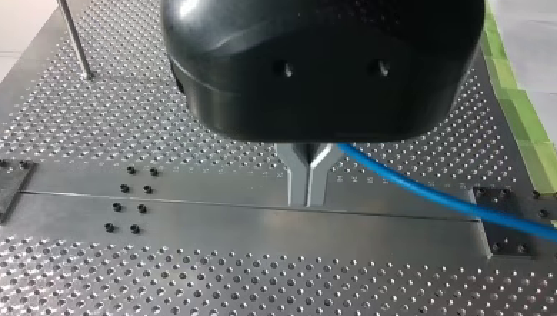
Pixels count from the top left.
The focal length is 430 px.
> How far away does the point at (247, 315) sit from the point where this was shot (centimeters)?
about 44.8 cm
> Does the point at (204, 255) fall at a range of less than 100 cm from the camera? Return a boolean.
true
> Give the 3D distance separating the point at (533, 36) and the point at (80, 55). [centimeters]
about 80.2 cm
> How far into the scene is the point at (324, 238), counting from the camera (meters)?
about 0.513 m
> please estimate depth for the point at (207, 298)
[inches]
about 18.0 in
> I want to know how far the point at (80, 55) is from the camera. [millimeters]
about 674 mm
